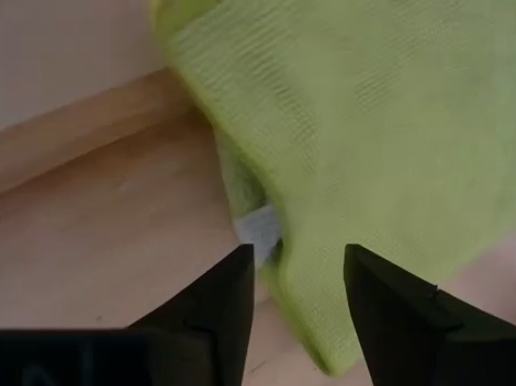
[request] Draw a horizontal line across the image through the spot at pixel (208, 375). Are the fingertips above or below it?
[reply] In the image, the fingertips are above the spot at pixel (208, 375).
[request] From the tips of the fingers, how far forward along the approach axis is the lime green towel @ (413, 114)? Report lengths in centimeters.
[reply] For the fingertips to be even with the lime green towel @ (413, 114), the arm must advance 5 centimeters.
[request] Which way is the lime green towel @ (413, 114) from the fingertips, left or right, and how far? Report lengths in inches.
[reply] To be in line with the lime green towel @ (413, 114), the fingertips should slide 2 inches right.
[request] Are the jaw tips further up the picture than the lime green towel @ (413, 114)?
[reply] No.
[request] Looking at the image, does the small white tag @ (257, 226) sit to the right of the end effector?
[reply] No.
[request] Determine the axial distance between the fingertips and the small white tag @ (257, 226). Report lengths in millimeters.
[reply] Counting only the direction the gripper points, the small white tag @ (257, 226) is ahead of the jaw tips by 15 millimeters.
